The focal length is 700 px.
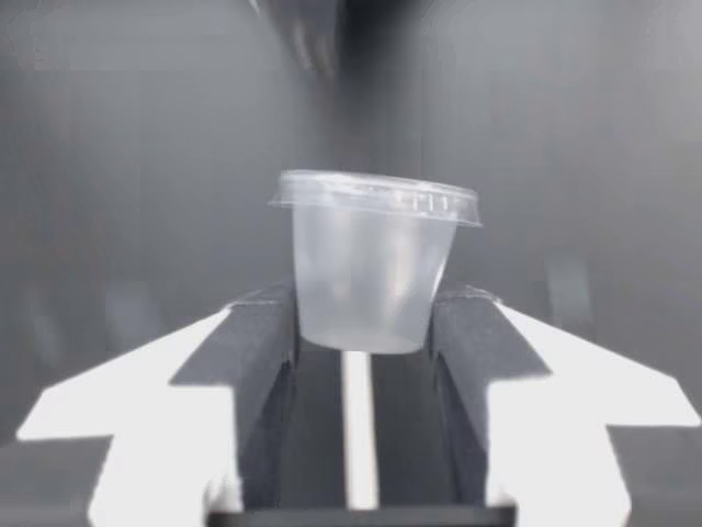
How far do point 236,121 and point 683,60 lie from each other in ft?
0.942

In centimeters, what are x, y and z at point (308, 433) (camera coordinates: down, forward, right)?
(7.7, 31.0, -2.8)

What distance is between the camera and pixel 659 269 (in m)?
0.354

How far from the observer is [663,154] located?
40.4cm

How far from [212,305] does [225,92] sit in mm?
153

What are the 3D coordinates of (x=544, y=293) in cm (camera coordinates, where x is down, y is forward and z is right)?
(1.7, 35.0, 8.6)

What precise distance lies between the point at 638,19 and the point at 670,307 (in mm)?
218

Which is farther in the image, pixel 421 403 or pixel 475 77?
pixel 475 77

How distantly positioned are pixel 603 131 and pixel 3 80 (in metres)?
0.390

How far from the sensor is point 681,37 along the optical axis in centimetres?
45.2

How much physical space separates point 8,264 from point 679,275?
14.18 inches

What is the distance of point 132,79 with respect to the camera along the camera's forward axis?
45.4 cm

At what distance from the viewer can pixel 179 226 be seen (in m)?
0.397

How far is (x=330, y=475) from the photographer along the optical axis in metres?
0.300

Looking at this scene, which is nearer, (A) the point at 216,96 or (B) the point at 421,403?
(B) the point at 421,403

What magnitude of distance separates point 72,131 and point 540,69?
29.9 cm

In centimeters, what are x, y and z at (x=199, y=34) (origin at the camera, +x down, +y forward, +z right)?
(-14.9, 46.2, -11.5)

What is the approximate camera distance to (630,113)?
1.399 feet

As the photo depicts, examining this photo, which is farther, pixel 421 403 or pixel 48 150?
pixel 48 150

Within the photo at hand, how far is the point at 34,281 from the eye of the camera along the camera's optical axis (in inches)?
15.02

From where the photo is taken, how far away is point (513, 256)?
367 mm
